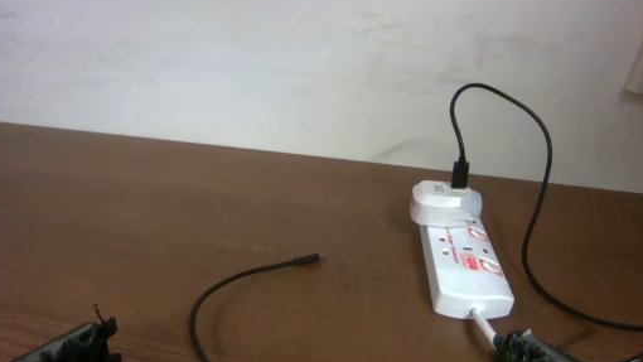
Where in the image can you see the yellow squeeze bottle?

no yellow squeeze bottle in this image

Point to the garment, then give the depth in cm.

no garment in view

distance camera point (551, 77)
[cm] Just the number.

54.6

